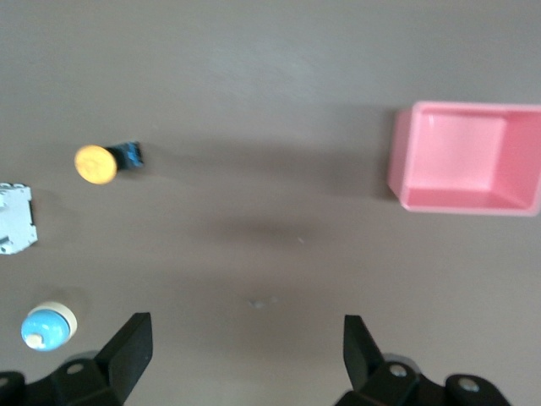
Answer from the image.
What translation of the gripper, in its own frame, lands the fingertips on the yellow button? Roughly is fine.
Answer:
left: 165 millimetres / up: 84 millimetres / forward: 174 millimetres
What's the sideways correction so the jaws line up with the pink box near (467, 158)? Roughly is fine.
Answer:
right: 253 millimetres
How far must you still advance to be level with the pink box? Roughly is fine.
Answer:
246 millimetres
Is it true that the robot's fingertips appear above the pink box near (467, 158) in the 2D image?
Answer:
no
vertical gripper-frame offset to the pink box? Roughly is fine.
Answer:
up: 88 millimetres
